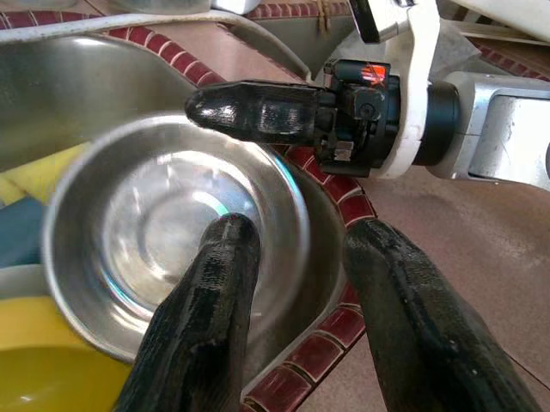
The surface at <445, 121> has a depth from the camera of 175mm.
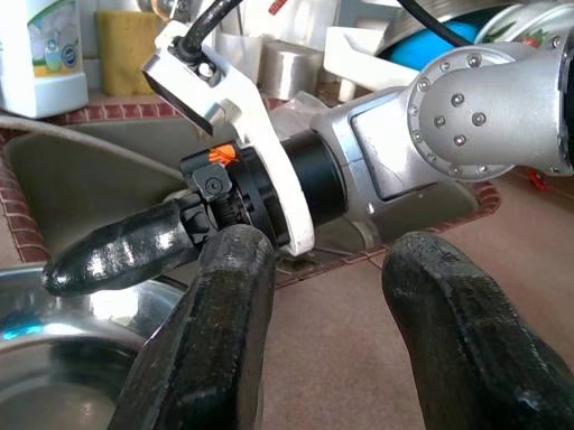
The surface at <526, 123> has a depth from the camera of 170mm.
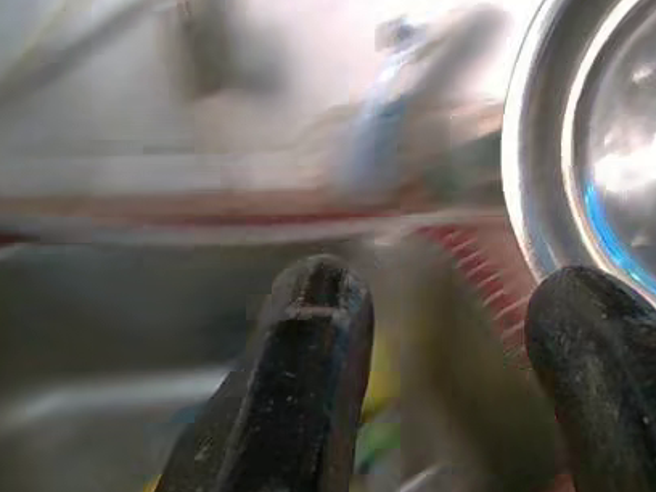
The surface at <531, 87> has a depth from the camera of 188mm.
